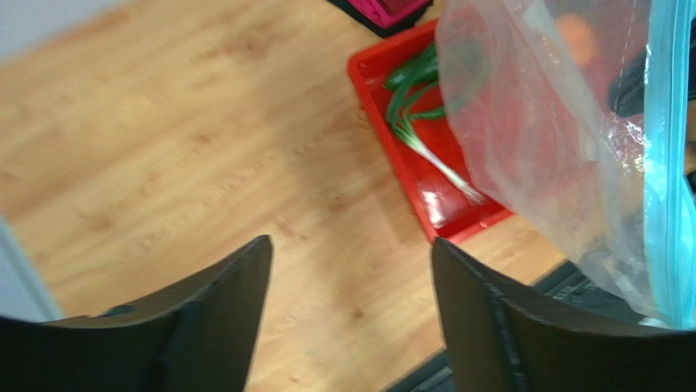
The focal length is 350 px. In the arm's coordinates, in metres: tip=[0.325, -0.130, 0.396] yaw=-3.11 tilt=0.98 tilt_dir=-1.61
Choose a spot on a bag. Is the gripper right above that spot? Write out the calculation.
Bag: at (569, 128)
Spot straight below the gripper: (325, 238)
Offset right in the image ≈ 0.116 m
Offset up in the image ≈ 0.060 m
Image right, in the arm's axes = (cos(yaw), sin(yaw)) = (cos(-3.11), sin(-3.11)) = (-1.000, -0.032)
Image up, in the arm's axes = (-sin(yaw), cos(yaw)) = (0.032, -1.000)
Move = offset right * image right + offset up * image up = 0.116 * (-1.000, -0.032) + 0.060 * (0.032, -1.000) = (-0.114, -0.064) m
Target = tip + move = (0.325, -0.130) + (-0.114, -0.064) = (0.211, -0.194) m
Length of the move = sqrt((-0.114)^2 + (-0.064)^2) = 0.131 m
Lined up (within 0.02 m)? 0.131 >= 0.02, so no
